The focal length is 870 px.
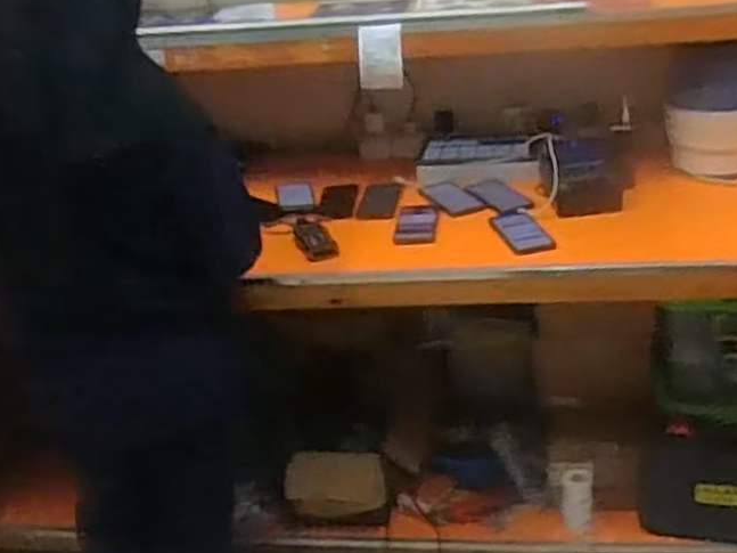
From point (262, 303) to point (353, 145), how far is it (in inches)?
21.79

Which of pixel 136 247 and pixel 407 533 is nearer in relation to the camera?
pixel 136 247

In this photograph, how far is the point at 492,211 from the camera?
1.705 meters

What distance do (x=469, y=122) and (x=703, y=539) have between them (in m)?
1.085

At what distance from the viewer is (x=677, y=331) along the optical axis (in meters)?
1.833

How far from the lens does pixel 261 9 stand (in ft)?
6.727

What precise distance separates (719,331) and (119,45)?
1273mm

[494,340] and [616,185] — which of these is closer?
[616,185]

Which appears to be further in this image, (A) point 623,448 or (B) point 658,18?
(A) point 623,448

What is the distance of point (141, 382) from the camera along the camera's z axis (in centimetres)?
182.3

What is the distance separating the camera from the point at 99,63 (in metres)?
1.514

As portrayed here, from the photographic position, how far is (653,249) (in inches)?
61.59

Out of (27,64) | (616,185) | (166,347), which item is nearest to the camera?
(27,64)

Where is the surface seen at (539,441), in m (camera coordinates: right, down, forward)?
(0.391, 0.377, 1.943)

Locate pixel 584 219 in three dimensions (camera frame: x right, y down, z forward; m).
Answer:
(0.417, -0.109, 1.635)

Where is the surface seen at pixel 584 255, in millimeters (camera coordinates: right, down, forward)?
(405, -38, 1587)

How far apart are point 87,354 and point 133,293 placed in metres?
0.148

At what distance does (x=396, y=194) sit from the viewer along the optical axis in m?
1.890

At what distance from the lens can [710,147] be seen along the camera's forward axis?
1715 mm

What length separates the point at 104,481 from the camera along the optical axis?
5.924 ft

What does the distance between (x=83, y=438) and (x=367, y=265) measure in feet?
2.323

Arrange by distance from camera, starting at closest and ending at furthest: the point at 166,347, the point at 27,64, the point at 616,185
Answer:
the point at 27,64, the point at 616,185, the point at 166,347

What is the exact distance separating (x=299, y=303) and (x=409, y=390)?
46.6cm
